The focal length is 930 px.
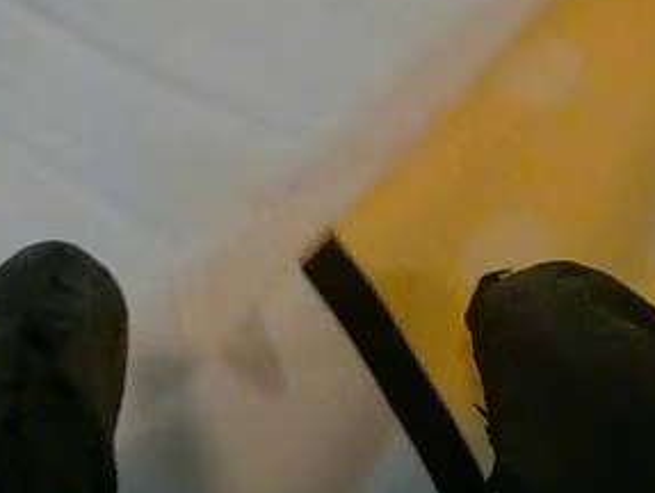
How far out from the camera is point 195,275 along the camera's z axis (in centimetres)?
14.0

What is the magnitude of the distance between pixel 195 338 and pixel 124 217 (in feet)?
0.071

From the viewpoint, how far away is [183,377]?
136 millimetres

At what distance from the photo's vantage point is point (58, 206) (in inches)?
5.49

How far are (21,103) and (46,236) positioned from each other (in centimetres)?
2.1

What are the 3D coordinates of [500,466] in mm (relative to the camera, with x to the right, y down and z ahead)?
(17, 21, 93)

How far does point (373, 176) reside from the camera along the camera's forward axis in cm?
14.6

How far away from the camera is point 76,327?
82mm

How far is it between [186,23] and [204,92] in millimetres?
12

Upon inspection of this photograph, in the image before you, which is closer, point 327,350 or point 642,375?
point 642,375

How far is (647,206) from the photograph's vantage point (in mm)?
138

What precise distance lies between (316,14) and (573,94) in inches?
1.65

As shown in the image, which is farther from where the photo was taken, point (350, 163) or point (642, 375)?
point (350, 163)

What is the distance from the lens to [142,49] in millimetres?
144

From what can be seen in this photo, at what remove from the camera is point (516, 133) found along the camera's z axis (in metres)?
0.146

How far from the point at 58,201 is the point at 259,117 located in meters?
0.034

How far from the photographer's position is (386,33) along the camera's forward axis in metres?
0.148

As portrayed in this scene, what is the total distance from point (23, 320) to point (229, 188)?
6.6 cm

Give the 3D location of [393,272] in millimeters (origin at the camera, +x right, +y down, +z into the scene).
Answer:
(10, 4, 141)

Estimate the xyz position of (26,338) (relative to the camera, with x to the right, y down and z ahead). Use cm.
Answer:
(-2.6, 0.8, 7.7)

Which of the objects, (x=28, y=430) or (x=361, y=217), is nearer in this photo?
(x=28, y=430)
